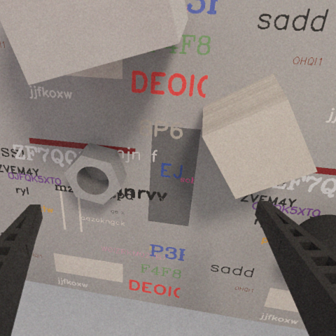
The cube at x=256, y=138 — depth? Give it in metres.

0.158

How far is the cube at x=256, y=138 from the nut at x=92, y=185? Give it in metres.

0.111

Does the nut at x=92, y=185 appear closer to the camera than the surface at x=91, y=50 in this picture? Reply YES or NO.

NO

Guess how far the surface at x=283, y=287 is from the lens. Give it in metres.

0.258

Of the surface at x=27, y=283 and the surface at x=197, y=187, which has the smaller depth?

surface at x=197, y=187

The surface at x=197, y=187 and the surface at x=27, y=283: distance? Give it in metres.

1.313

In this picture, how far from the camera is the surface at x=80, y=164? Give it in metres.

0.201

